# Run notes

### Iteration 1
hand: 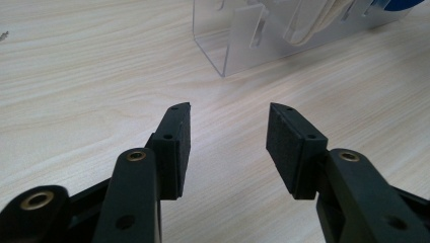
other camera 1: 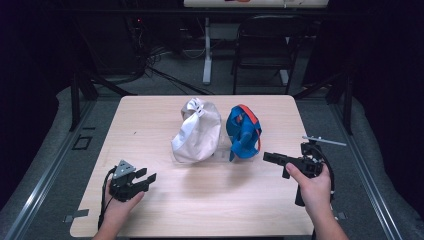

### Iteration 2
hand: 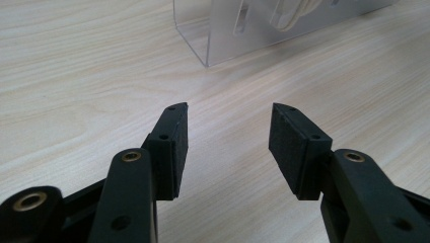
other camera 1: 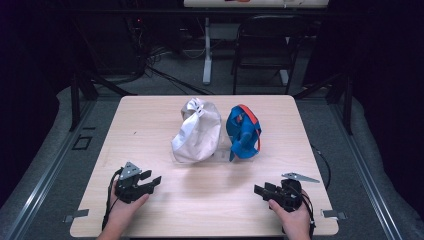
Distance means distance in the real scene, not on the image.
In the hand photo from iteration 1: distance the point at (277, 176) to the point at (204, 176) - 5.3 centimetres
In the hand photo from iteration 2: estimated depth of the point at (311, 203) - 14.2 centimetres
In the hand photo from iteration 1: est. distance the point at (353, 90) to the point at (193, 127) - 16.6 centimetres
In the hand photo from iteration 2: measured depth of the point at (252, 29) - 18.5 centimetres
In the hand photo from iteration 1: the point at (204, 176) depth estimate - 15.5 centimetres
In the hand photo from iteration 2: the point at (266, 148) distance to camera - 16.0 centimetres
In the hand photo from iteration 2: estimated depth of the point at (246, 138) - 16.3 centimetres
